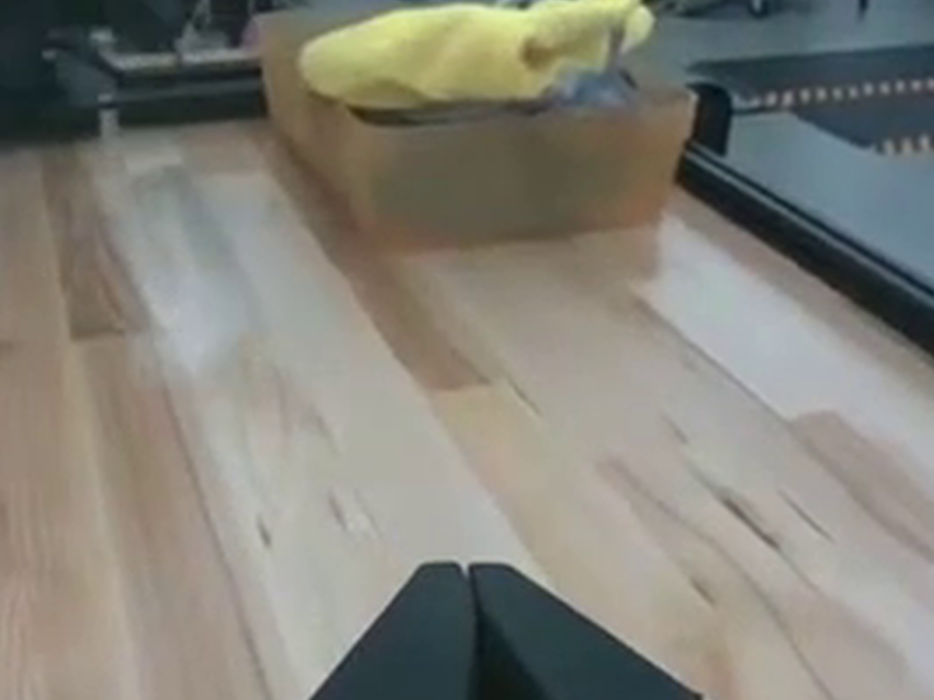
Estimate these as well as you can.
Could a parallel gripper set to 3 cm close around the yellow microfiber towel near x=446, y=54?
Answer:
No.
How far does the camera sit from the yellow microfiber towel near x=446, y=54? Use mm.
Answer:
Roughly 545 mm.
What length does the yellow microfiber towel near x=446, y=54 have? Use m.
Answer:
Roughly 0.174 m.
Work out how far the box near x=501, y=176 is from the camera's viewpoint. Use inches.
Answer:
Somewhere near 22.3 in.
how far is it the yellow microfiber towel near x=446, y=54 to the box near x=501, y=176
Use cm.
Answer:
Roughly 6.6 cm.
